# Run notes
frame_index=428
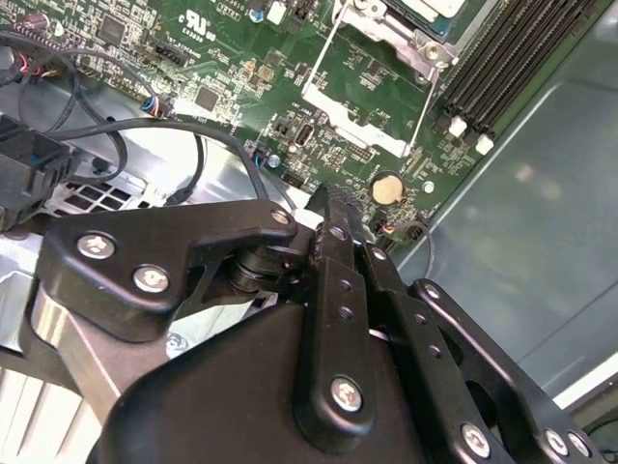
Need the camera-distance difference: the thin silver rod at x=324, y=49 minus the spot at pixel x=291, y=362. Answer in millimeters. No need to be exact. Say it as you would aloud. one hundred thirty-five millimetres
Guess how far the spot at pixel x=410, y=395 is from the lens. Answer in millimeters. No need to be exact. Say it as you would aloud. seventy-seven millimetres
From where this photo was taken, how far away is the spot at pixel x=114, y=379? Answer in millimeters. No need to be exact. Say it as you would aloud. sixty millimetres
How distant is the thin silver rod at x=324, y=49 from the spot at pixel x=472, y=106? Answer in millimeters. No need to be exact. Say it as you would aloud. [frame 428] ninety-two millimetres
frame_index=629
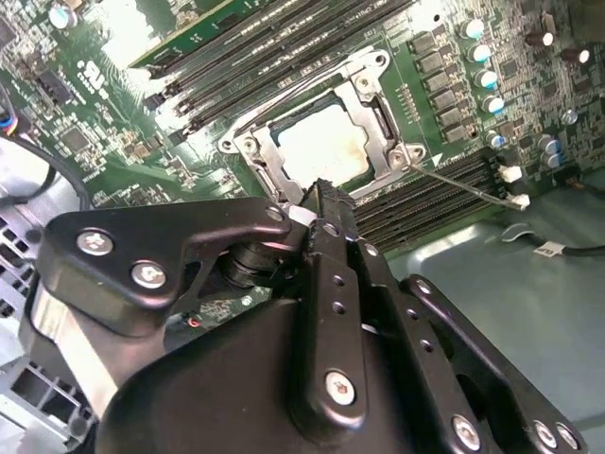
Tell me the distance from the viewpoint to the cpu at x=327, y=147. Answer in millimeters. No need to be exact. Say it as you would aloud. two hundred six millimetres
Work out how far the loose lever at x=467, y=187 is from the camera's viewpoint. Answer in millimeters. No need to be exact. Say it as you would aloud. two hundred twenty-four millimetres
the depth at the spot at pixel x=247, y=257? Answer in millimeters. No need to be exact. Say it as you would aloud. one hundred six millimetres
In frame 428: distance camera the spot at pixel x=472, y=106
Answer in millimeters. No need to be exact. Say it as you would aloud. two hundred twenty-three millimetres
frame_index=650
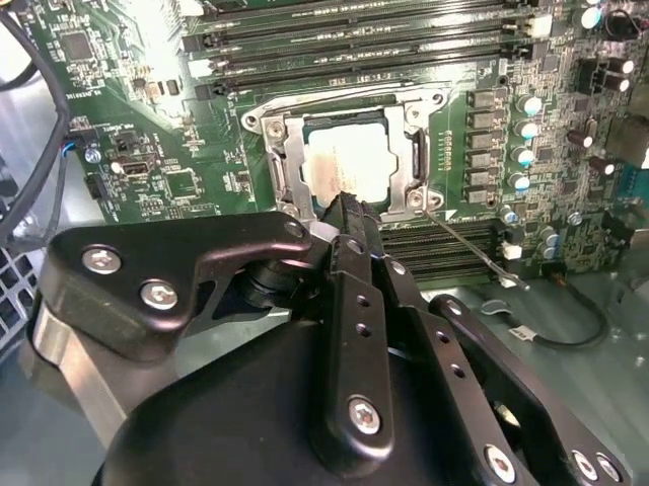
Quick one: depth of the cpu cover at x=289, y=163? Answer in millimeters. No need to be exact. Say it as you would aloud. two hundred eight millimetres
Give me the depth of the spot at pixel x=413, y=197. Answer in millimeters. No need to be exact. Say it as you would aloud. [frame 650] two hundred eighteen millimetres
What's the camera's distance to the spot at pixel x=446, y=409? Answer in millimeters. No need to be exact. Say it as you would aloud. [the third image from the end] sixty-nine millimetres
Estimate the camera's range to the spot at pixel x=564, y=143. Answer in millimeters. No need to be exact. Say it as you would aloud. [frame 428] one hundred eighty-eight millimetres
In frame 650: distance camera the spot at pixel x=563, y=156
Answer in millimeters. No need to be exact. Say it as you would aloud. two hundred fourteen millimetres
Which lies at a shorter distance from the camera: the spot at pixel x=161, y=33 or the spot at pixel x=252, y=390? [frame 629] the spot at pixel x=252, y=390
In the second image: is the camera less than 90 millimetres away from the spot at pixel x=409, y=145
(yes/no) no
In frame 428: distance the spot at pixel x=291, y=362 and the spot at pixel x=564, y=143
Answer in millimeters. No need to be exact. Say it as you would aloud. one hundred eighty-eight millimetres
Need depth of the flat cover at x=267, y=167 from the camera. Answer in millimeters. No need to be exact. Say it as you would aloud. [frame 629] two hundred thirteen millimetres
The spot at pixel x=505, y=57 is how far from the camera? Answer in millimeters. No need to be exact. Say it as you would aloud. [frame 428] two hundred nine millimetres
